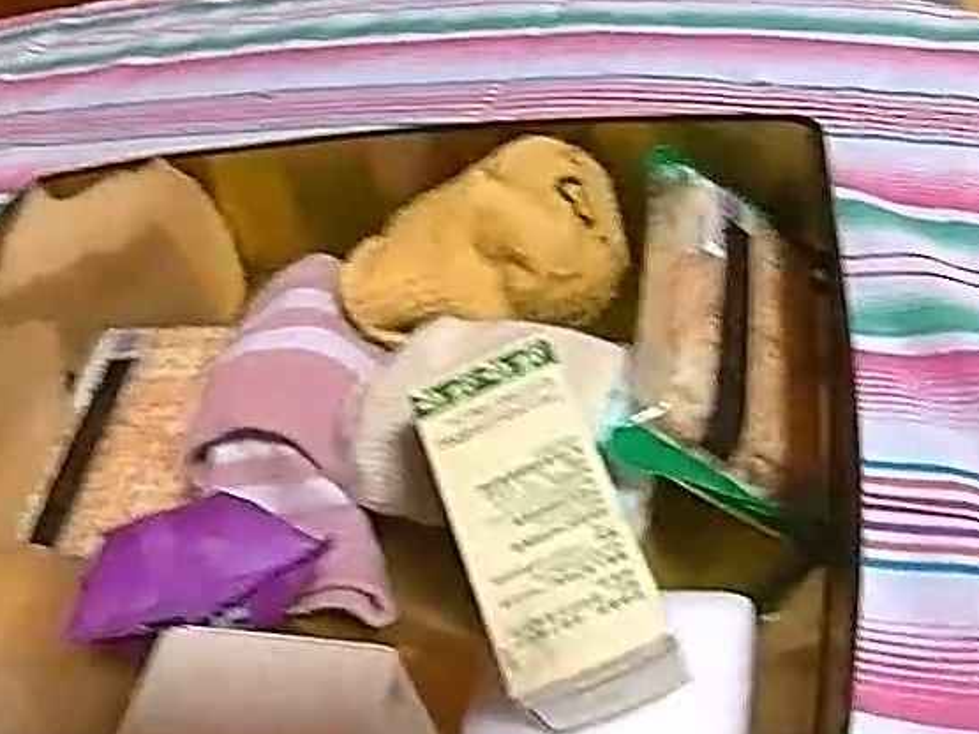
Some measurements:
The vertical direction in the picture that takes the pink striped sock to the green-printed carton at (545, 560) is down.
Since the green-printed carton at (545, 560) won't move, the pink striped sock must go to the right in the image to meet it.
